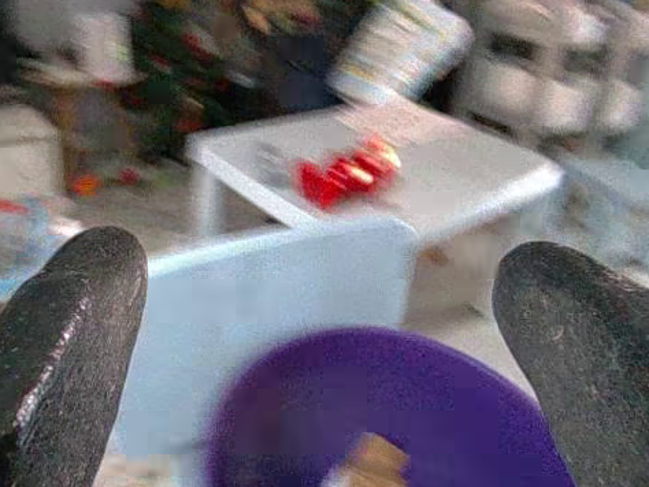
The spot at pixel (368, 149) appears at a camera distance of 40.3in.
Between the spot at pixel (368, 149) and the spot at pixel (323, 244), the distance is 19.0in.
The spot at pixel (134, 301) lies at a distance from the spot at pixel (258, 264) of about 17.5in.
The distance separating the spot at pixel (93, 365) and the spot at pixel (419, 199) is roughly 39.9in.
Seen from the camera, the spot at pixel (253, 170) lies at a depth of 42.0in.
